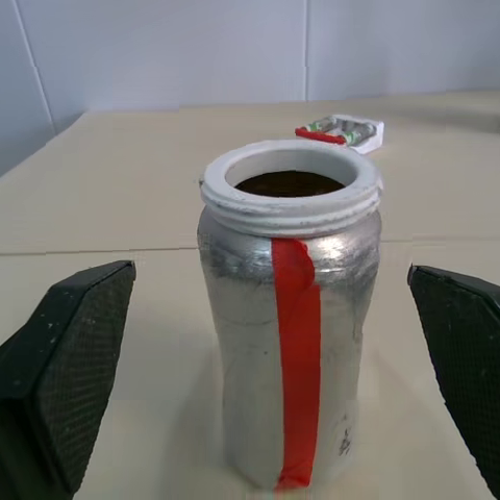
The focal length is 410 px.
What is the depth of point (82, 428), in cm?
7.0
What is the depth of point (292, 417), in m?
0.109
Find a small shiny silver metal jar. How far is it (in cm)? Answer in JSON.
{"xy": [298, 259], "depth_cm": 8.4}
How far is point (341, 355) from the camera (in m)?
0.102
